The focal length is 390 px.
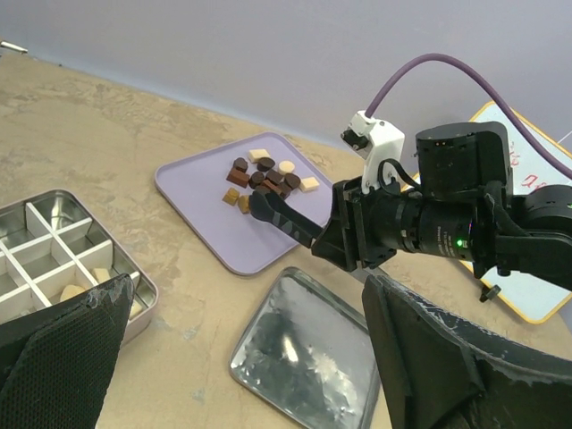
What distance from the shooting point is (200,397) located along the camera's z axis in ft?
1.33

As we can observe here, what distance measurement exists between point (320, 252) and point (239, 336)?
14.4 cm

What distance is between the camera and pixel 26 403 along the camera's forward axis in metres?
0.08

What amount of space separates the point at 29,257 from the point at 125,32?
0.44m

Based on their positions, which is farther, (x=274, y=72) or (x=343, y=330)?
(x=274, y=72)

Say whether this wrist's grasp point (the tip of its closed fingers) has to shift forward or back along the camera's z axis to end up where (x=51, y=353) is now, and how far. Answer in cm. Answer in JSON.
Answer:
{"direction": "back", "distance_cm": 5.7}

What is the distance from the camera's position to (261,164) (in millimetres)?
675

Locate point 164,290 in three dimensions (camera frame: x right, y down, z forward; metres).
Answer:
(-0.149, 0.093, 0.464)

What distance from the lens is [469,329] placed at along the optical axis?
0.311 ft

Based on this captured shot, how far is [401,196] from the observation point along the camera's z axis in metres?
0.39

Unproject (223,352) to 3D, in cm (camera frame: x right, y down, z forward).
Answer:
(-7.3, 16.2, 44.8)

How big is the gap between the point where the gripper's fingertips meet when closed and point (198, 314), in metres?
0.34

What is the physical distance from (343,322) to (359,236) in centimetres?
19.6

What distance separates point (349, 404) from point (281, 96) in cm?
55.9

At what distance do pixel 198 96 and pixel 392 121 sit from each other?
41.4cm

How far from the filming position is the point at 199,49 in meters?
0.68

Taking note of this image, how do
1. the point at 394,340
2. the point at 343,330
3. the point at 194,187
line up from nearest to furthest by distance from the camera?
the point at 394,340
the point at 343,330
the point at 194,187

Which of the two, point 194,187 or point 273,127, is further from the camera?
point 273,127

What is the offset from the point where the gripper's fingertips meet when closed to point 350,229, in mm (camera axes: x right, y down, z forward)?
(80, -11, 262)

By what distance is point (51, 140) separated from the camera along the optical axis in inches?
21.04

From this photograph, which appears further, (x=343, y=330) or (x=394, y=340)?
(x=343, y=330)

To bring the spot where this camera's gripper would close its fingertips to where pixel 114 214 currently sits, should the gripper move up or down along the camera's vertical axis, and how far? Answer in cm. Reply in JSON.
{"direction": "up", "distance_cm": 2.6}

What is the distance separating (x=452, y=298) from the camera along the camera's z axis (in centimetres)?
69.2

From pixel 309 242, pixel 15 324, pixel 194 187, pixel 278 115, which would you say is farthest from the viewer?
pixel 278 115

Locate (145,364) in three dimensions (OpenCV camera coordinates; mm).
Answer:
(-150, 160, 402)

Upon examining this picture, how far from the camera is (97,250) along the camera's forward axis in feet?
1.33

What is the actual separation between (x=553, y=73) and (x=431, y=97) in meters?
0.25
